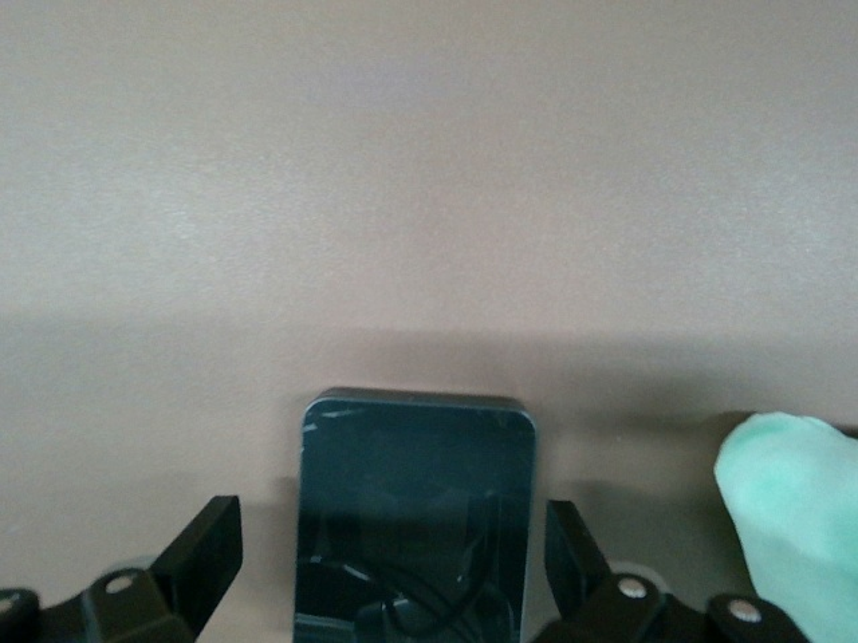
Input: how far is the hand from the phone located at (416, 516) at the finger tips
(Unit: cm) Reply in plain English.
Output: It's 0.7 centimeters.
